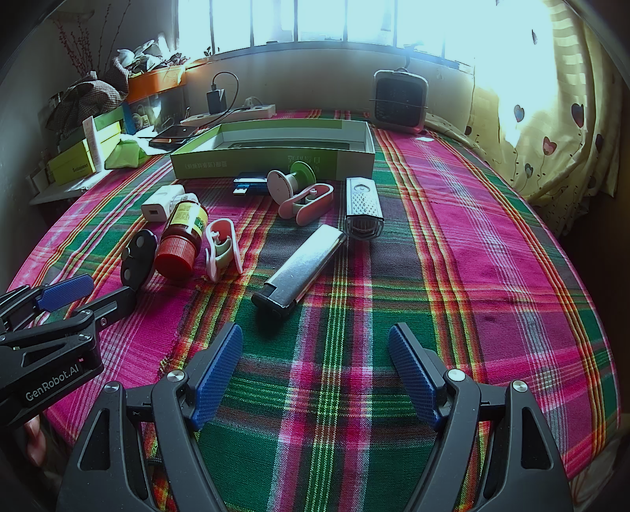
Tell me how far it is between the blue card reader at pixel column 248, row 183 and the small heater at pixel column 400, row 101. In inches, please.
14.8 inches
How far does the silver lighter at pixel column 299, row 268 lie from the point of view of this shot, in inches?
5.6 inches
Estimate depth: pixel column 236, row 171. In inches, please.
9.7 inches
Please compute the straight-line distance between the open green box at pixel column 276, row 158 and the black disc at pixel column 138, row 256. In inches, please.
6.4 inches
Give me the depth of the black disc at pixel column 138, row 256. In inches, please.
5.4 inches
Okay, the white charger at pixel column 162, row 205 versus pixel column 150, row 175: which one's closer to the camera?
the white charger at pixel column 162, row 205
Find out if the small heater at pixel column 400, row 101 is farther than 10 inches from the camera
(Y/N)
Y
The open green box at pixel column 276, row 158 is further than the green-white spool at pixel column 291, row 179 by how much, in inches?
1.3 inches
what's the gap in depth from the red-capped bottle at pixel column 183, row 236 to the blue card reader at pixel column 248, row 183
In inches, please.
2.8 inches
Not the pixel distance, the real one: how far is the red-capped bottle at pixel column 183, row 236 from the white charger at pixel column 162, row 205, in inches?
3.0 inches
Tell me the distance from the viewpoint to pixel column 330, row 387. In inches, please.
4.0 inches
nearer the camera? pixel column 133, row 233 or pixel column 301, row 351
pixel column 301, row 351
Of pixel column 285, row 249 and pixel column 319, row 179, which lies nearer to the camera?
pixel column 285, row 249
